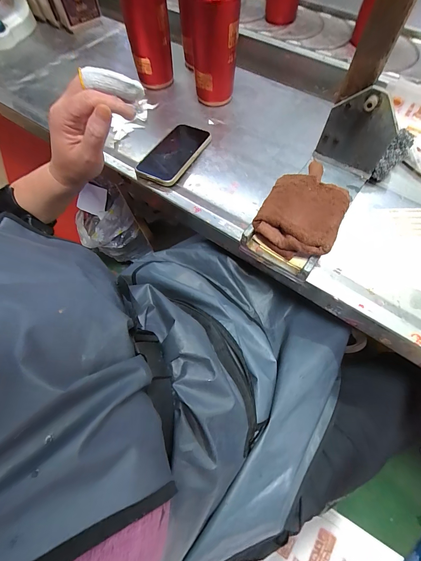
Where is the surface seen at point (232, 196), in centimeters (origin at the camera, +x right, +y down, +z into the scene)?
(3.6, -13.9, 44.3)

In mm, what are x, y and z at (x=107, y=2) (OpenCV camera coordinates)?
(-267, -723, 696)

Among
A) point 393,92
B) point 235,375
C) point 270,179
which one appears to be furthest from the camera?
point 393,92

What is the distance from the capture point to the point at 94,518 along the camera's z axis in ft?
0.43

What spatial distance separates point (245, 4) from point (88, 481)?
96.5 centimetres

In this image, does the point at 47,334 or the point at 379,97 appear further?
the point at 379,97

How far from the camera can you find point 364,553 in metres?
0.42

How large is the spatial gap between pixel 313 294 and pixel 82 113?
0.36 metres

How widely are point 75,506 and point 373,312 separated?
1.179 ft

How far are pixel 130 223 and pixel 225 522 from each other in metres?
0.80

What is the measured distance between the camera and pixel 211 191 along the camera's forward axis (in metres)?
0.45

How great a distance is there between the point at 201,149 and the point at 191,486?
48.4 centimetres

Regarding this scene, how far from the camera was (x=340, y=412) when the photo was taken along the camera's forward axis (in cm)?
38.6

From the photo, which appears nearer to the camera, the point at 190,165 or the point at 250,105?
the point at 190,165

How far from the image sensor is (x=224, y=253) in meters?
0.46

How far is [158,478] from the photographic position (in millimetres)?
164

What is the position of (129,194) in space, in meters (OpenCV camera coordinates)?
(-0.230, -0.244, 0.761)

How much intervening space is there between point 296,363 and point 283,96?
53.9 cm

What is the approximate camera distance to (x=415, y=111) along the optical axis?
20.87 inches

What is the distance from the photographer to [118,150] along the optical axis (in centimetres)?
50.3

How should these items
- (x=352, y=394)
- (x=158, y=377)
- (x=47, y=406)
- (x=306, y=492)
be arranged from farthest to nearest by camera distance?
(x=352, y=394) → (x=306, y=492) → (x=158, y=377) → (x=47, y=406)

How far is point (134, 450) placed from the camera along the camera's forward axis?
0.512ft

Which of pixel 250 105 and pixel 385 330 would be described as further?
pixel 250 105
